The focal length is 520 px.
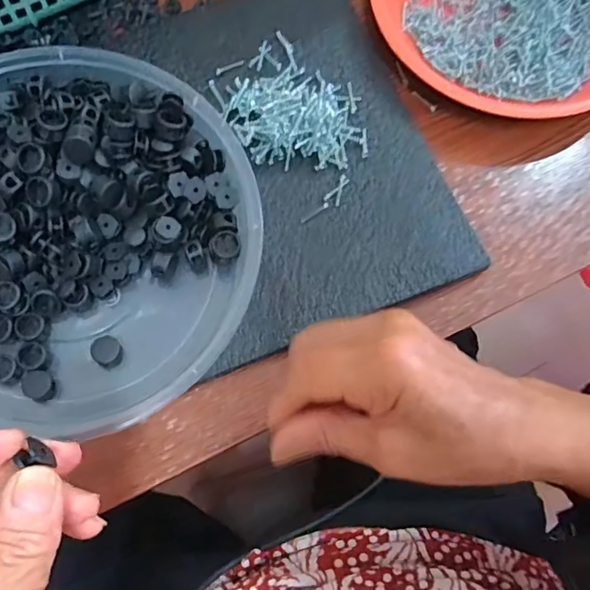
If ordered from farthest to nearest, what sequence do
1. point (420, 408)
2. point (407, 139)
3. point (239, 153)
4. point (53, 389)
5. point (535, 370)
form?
point (535, 370) → point (407, 139) → point (239, 153) → point (53, 389) → point (420, 408)

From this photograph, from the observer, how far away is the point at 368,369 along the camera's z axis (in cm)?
20.1

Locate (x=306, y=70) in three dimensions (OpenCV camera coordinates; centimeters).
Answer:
(0.5, -14.6, 37.6)

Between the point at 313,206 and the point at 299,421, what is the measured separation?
160 mm

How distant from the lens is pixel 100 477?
0.905 feet

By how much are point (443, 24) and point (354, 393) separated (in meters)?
0.298

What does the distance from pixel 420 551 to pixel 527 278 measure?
190 mm

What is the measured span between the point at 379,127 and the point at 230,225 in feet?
0.413

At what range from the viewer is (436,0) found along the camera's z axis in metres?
0.409

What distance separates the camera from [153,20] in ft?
1.298

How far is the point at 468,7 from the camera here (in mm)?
406

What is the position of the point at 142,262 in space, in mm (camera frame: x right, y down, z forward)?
(-95, -17, 317)

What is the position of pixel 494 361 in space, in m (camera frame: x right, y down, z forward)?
(0.326, 0.118, 0.872)

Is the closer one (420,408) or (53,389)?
(420,408)

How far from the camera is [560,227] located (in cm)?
37.7

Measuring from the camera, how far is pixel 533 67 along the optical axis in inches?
15.12

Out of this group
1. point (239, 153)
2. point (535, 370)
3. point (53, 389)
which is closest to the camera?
point (53, 389)

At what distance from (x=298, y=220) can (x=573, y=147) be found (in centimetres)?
20.0

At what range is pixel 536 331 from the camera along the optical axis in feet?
2.899

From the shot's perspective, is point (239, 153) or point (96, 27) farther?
point (96, 27)

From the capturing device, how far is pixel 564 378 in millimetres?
863

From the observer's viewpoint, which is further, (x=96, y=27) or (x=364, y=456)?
(x=96, y=27)
